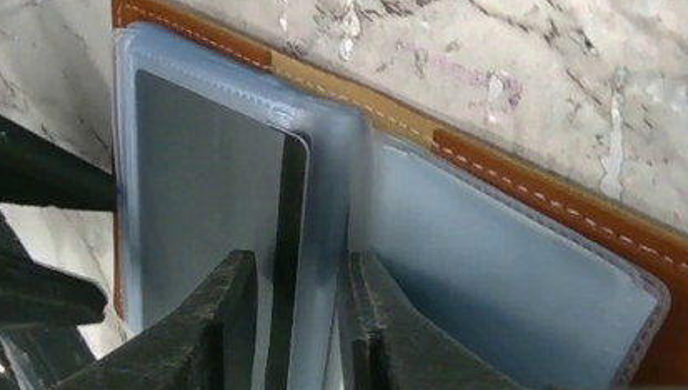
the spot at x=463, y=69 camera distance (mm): 125
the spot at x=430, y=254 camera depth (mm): 136
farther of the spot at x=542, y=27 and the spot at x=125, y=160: spot at x=125, y=160
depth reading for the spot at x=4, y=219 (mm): 299
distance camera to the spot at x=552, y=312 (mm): 120
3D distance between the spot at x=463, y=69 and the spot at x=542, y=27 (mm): 16
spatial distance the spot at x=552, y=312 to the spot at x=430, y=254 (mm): 25
